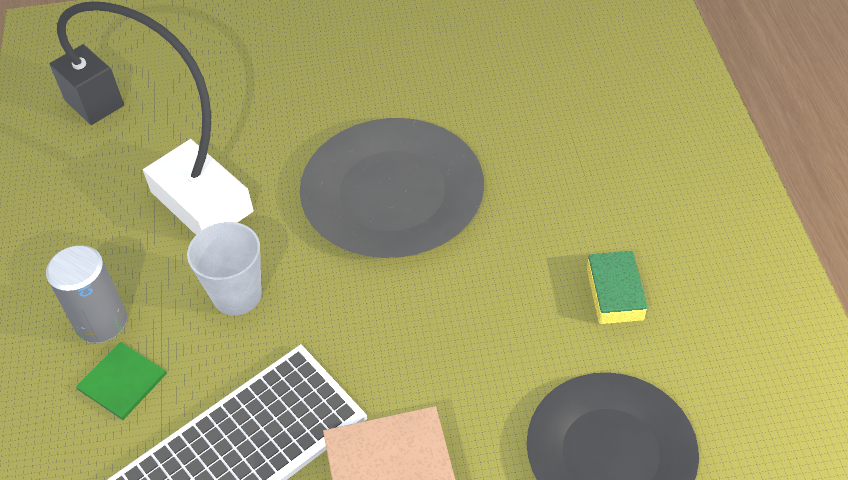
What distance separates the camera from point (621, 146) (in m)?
1.493

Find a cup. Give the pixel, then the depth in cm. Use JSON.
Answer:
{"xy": [227, 259], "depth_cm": 134.8}

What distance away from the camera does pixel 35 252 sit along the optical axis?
1412 mm

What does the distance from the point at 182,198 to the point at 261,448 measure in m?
0.374

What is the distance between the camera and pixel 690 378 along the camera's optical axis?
125.9 cm

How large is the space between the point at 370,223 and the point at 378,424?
1.093ft

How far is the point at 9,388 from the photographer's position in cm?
128.4

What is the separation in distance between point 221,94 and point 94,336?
0.452 meters

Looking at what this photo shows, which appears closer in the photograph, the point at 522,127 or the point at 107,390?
the point at 107,390

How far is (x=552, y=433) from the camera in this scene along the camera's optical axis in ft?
3.971

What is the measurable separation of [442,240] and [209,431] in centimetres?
38.6

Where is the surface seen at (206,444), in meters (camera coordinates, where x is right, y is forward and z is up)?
(-0.249, 1.209, -0.234)

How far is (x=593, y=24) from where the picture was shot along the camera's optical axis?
1.653m

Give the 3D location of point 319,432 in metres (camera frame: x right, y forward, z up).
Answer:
(-0.120, 1.214, -0.221)

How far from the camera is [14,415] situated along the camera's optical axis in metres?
1.261

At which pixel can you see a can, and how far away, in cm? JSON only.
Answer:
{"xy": [87, 293], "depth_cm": 123.9}

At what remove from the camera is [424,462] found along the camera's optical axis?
45.06 inches

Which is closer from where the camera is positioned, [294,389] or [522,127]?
[294,389]
